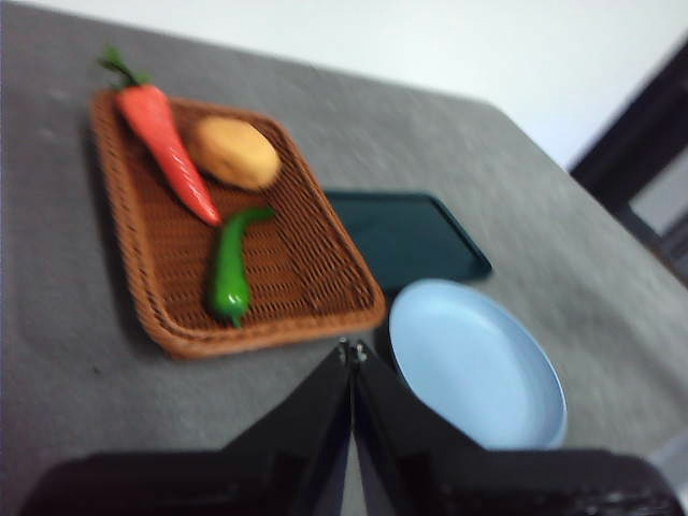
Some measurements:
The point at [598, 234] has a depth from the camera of 913 mm.
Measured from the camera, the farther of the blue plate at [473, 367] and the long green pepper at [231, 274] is the blue plate.
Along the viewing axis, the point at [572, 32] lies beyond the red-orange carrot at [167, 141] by 663 mm.
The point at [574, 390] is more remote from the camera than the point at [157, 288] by 238 mm.
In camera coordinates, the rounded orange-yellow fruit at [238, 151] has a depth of 468 mm.
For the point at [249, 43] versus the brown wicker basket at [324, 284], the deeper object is the point at [249, 43].
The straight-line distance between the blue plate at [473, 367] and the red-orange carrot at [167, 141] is 366 mm.
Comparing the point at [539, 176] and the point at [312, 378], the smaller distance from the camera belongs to the point at [312, 378].
